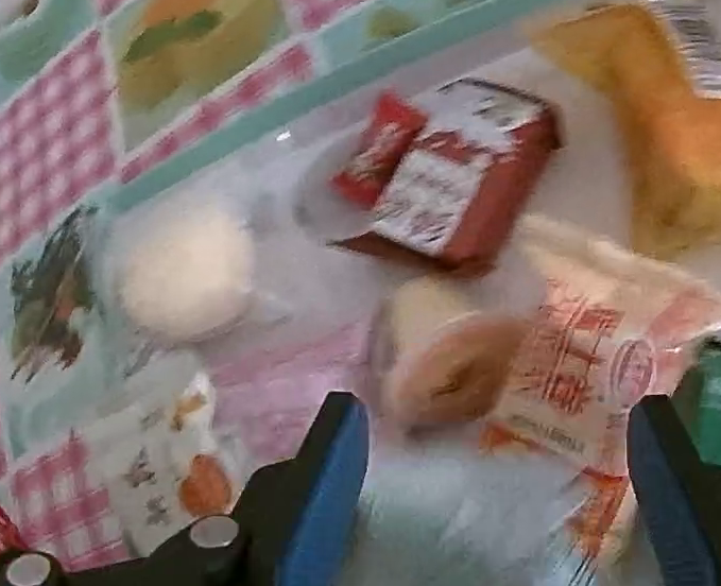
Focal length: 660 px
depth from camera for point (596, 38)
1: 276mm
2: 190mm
2

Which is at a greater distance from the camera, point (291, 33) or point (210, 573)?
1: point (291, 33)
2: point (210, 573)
1

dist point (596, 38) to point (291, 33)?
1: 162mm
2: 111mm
1

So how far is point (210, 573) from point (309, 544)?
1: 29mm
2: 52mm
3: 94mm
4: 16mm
4

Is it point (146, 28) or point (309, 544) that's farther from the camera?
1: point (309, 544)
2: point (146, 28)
2

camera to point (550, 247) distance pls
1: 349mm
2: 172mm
2

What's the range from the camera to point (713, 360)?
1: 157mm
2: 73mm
1

